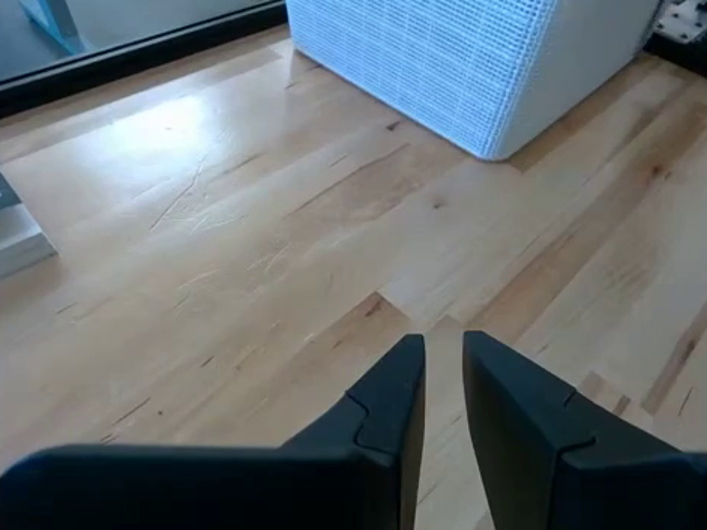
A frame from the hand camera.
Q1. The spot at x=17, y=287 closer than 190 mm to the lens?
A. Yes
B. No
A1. B

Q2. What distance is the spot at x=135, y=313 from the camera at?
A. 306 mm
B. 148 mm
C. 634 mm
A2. A

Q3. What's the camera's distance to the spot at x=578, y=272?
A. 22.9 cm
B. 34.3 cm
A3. B

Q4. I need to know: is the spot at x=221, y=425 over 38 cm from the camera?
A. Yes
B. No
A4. B

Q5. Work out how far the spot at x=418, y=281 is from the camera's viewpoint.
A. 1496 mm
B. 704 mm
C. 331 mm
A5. C

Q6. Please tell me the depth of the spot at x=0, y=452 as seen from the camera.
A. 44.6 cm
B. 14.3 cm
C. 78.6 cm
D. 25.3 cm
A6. D

